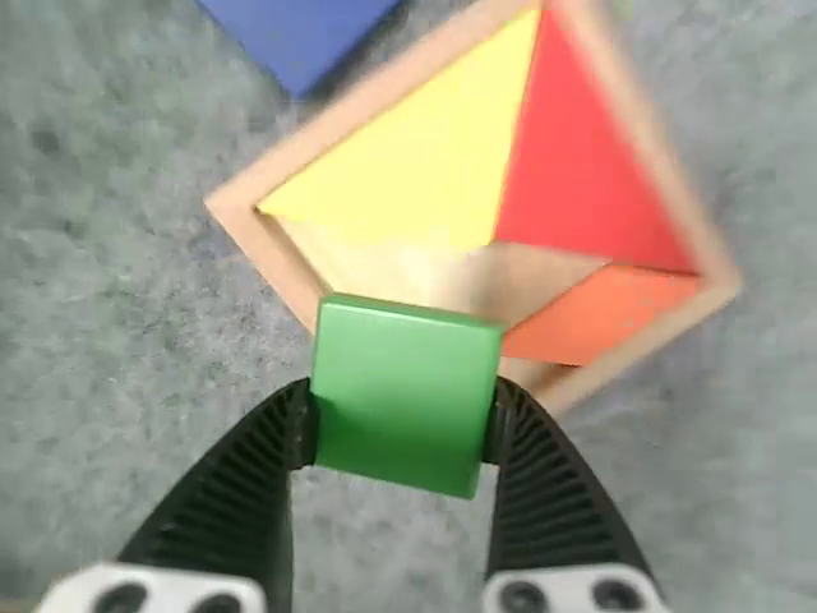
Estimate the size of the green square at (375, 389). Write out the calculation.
Actual span: about 3.7 cm
Endpoints: (311, 378), (488, 410)
Span in pixels = sqrt((488 - 311)^2 + (410 - 378)^2) = 180 px
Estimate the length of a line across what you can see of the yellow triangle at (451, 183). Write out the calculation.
Actual span: about 5.0 cm
Endpoints: (395, 104), (491, 239)
Span in pixels = sqrt((491 - 395)^2 + (239 - 104)^2) = 166 px
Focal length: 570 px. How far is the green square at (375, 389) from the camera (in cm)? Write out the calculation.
Distance from the camera = focal length * actual span / span in pixels = 570 * 3.7 / 180 = 11.7 cm
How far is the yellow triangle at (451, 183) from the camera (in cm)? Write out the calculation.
Distance from the camera = focal length * actual span / span in pixels = 570 * 5.0 / 166 = 17.2 cm
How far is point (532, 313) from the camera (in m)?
0.193
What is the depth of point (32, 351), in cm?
18.4
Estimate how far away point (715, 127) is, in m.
0.185
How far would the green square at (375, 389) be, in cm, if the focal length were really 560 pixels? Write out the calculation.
Distance from the camera = focal length * actual span / span in pixels = 560 * 3.7 / 180 = 11.5 cm
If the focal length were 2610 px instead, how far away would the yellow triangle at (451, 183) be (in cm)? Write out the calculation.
Distance from the camera = focal length * actual span / span in pixels = 2610 * 5.0 / 166 = 78.6 cm
